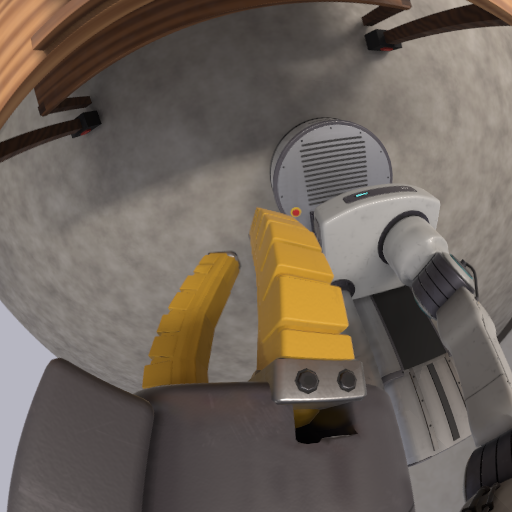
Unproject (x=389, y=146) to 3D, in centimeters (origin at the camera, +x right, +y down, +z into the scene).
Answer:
(73.4, -60.2, 100.4)

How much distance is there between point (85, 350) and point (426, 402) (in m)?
3.57

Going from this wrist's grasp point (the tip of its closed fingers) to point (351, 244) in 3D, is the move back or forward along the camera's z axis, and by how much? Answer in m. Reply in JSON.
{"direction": "forward", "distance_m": 0.318}

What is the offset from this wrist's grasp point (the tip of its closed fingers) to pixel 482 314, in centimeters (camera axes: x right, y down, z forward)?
(31.3, 8.0, 5.4)

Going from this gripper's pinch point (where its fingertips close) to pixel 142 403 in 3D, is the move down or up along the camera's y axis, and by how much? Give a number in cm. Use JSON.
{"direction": "down", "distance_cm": 2.6}

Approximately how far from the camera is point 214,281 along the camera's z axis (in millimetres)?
121

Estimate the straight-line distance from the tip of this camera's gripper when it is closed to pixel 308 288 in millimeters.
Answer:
91

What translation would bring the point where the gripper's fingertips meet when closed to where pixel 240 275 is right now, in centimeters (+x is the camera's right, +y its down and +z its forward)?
(-10.4, 13.1, 139.0)

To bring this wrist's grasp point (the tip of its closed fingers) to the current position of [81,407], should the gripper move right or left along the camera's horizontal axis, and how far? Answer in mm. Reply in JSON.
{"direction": "left", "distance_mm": 27}

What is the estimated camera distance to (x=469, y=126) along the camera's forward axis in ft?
2.75

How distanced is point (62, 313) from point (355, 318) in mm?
2855

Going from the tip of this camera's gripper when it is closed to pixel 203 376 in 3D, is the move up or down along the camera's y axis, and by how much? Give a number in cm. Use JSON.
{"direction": "down", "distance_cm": 5.0}

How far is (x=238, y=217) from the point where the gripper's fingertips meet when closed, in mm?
1157

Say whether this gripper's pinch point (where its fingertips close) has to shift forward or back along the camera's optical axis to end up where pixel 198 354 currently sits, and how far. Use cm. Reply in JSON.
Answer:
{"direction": "back", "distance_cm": 5.3}

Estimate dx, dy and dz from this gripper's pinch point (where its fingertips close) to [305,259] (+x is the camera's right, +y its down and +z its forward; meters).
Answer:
(0.014, 0.001, -0.079)

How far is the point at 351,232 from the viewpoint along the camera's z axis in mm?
442

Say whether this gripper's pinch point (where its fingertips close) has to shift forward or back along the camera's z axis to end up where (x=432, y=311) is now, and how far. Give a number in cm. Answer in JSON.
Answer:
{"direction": "forward", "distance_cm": 16.0}

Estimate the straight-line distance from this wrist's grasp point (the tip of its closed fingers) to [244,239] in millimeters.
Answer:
1226

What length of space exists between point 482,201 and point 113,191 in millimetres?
2670

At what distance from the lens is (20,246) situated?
4.352 ft
